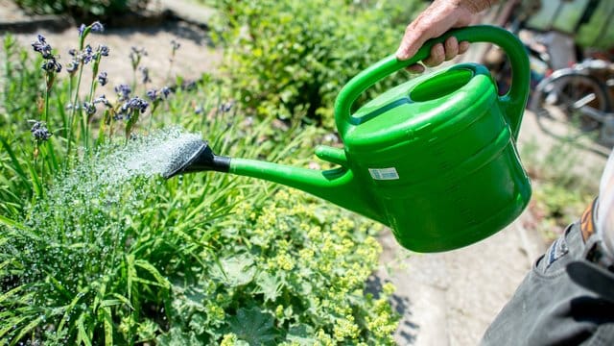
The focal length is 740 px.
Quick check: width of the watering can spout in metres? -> roughly 0.04 metres
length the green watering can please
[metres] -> roughly 0.60 metres
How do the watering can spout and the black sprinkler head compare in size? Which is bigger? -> the watering can spout
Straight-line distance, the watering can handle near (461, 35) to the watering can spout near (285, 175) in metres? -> roughly 0.40 metres
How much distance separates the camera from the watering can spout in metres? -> roughly 1.34 metres
